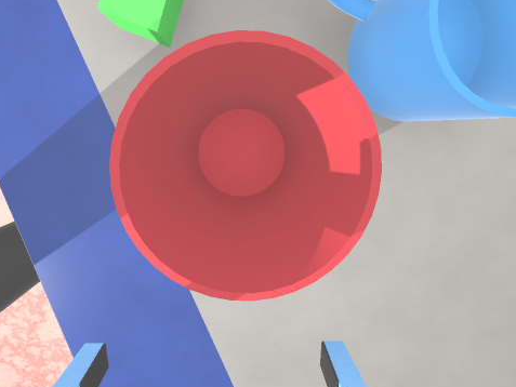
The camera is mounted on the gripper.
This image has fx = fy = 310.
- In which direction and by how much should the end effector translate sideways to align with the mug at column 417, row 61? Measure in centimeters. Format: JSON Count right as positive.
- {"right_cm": 7.9}
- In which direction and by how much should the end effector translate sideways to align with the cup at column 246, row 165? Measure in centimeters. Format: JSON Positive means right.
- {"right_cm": 1.4}
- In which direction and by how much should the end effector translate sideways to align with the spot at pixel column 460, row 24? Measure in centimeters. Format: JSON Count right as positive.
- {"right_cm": 13.6}
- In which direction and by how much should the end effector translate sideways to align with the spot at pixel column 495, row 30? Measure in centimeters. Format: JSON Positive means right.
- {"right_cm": 15.0}
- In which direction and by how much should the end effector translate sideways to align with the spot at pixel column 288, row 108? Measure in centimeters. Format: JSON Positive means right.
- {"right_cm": 3.3}
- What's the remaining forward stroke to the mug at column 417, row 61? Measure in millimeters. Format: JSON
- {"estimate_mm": 35}
